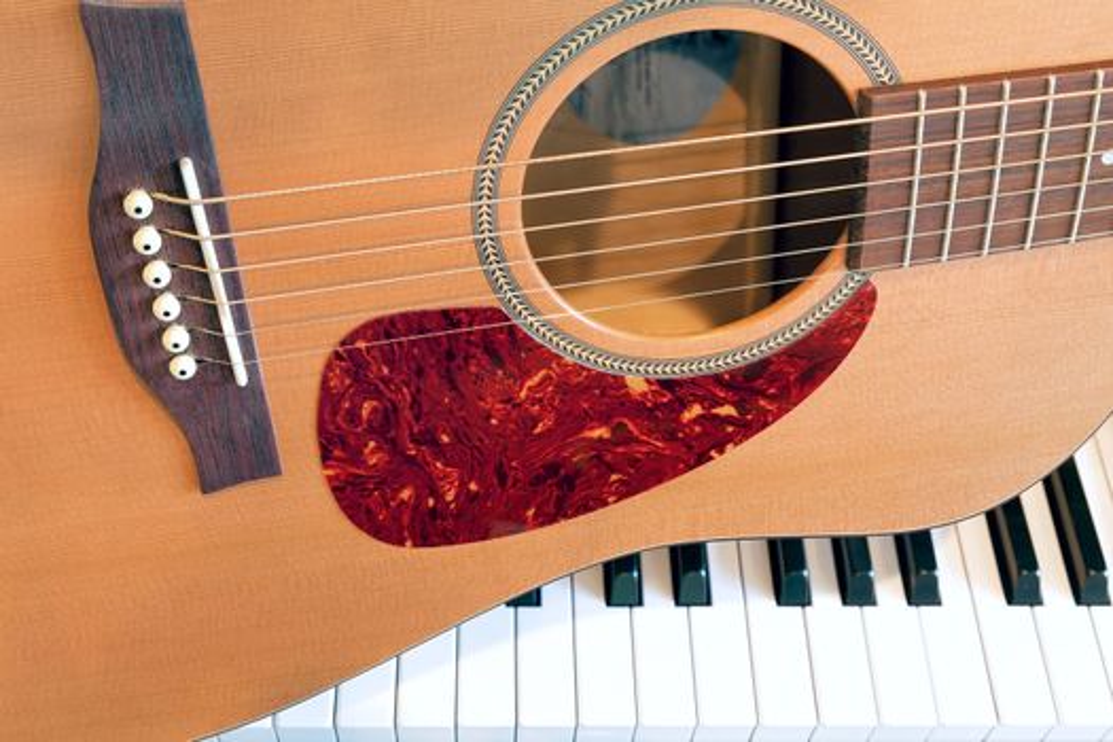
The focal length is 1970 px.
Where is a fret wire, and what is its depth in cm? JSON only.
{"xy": [916, 174], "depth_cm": 58.8}
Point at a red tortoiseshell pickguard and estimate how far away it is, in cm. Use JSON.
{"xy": [531, 422], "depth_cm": 61.7}
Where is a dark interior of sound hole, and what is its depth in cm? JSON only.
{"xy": [687, 213], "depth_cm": 67.9}
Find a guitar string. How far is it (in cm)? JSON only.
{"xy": [592, 189], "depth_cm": 56.9}
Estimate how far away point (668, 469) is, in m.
0.63
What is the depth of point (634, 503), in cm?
63.8
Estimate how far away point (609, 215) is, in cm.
67.6
